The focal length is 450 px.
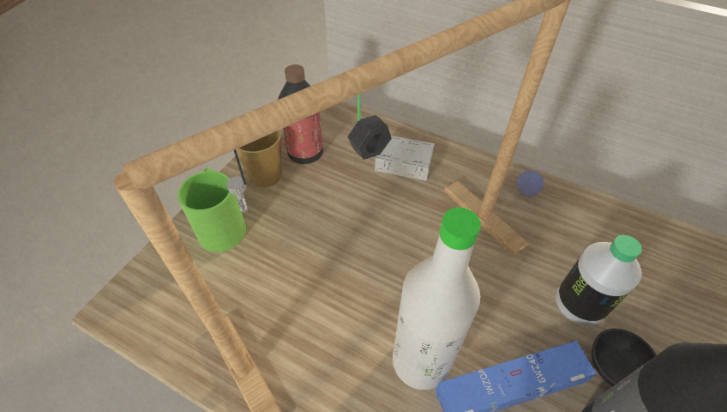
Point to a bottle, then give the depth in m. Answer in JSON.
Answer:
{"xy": [304, 130], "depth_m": 0.749}

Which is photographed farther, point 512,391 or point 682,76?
point 682,76

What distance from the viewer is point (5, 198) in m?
1.765

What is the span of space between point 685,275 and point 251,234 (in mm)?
656

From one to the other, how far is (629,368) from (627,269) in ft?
0.474

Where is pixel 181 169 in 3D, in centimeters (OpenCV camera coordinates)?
(-12.0, -2.4, 29.9)

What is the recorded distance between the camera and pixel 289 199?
2.489 feet

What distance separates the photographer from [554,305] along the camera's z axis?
640mm

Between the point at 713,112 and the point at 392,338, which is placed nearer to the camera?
the point at 392,338

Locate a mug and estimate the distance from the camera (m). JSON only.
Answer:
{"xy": [218, 220], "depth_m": 0.638}

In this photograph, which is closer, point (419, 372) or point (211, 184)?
point (419, 372)

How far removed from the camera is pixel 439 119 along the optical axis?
3.227 ft

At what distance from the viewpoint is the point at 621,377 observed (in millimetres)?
574

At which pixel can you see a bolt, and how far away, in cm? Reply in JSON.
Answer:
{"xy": [237, 189], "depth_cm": 35.3}

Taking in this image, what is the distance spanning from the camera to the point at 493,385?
1.762ft

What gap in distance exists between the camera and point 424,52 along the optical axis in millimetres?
371

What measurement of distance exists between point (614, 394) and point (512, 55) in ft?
1.859

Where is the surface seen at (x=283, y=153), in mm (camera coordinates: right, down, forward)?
(-146, -96, 826)

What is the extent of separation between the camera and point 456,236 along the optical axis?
0.347 metres

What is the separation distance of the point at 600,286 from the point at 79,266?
64.65 inches
